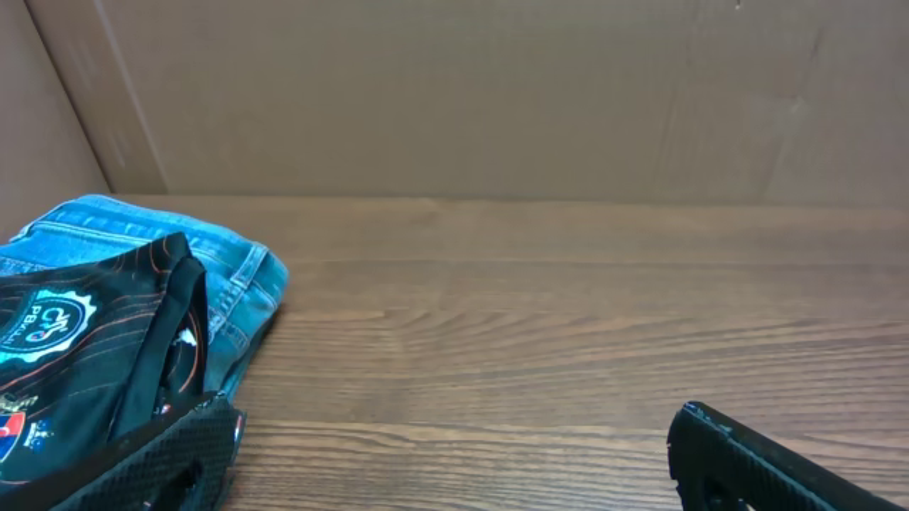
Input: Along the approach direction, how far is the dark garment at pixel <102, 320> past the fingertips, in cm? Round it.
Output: 14
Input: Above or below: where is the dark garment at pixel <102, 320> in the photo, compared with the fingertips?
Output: above
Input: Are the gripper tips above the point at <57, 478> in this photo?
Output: yes
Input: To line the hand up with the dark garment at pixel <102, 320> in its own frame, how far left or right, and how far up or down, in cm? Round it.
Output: 19 to the left, 7 down
